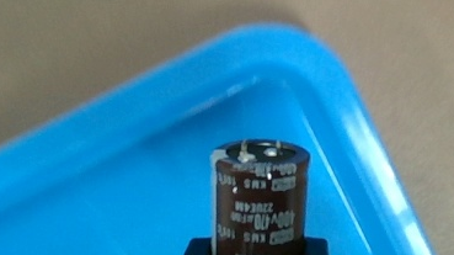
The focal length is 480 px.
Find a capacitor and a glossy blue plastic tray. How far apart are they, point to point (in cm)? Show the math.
Capacitor: at (258, 227), depth ~ 13.8 cm
Glossy blue plastic tray: at (374, 159), depth ~ 18.6 cm
Difference in the image plane ~ 4.4 cm
Depth difference = 18.6 - 13.8 = 4.8 cm
Total distance = sqrt(difference in the image plane**2 + depth difference**2) = sqrt(4.4**2 + 4.8**2) = 6.5 cm
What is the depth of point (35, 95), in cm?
21.3
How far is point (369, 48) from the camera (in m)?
0.212
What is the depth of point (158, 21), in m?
0.208
